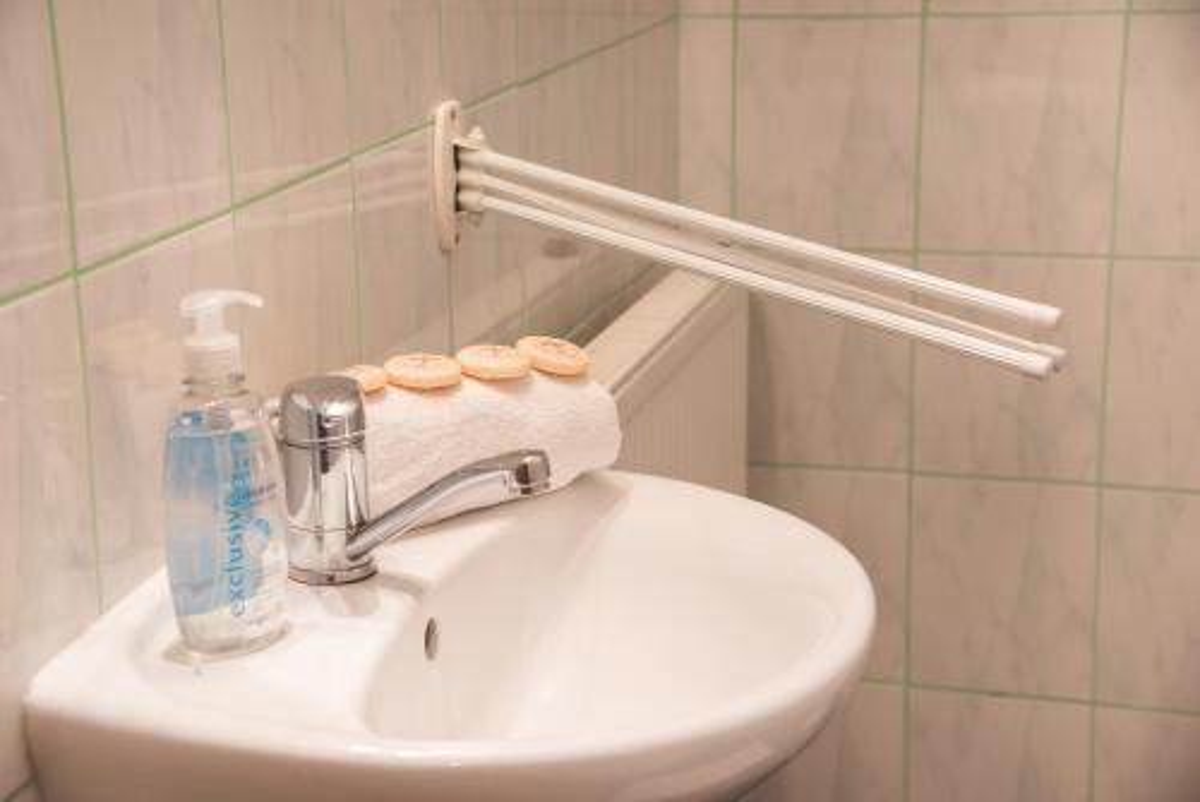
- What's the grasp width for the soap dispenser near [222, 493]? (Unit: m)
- Around 0.060 m
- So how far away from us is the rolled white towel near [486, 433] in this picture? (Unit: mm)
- Around 1679 mm
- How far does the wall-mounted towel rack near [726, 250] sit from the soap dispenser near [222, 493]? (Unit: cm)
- Around 52.1 cm
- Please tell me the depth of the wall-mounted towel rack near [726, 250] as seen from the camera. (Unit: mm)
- Around 1877 mm
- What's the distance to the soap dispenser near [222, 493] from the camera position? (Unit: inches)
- Around 57.6 in
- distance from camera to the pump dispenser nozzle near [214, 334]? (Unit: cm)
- Around 145.6 cm
